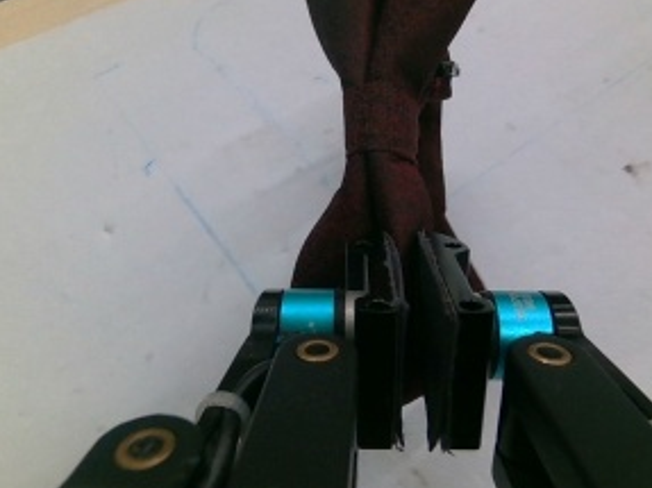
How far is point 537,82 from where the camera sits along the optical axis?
0.25m

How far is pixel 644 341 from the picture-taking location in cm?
18.1

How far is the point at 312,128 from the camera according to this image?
0.24m

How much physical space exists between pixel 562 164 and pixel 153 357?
194 millimetres

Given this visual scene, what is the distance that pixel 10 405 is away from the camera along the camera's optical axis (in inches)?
6.99

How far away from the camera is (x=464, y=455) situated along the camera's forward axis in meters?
0.16

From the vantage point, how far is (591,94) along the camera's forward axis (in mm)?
244

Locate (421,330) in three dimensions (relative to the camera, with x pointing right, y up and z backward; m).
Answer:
(0.018, -0.016, -0.089)

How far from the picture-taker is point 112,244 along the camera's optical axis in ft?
0.68

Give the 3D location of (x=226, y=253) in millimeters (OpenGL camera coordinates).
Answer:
(-40, -4, -204)

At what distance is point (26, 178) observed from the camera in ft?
0.74

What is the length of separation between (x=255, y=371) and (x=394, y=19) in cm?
6.9

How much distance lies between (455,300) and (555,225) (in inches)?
5.94

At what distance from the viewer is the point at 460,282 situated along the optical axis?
8.3 centimetres

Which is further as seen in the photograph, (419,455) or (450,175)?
(450,175)

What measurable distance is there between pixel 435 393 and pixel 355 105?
0.06 meters

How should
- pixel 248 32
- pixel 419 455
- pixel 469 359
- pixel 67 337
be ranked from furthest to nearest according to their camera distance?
pixel 248 32
pixel 67 337
pixel 419 455
pixel 469 359

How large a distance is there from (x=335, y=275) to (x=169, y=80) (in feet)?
0.63

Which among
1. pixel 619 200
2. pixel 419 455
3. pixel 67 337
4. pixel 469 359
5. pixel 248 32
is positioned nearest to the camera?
pixel 469 359

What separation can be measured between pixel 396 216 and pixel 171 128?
17.4 centimetres

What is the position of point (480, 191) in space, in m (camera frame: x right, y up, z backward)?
(0.069, 0.023, -0.216)

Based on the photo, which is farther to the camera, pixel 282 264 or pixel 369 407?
pixel 282 264

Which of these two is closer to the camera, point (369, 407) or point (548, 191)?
point (369, 407)
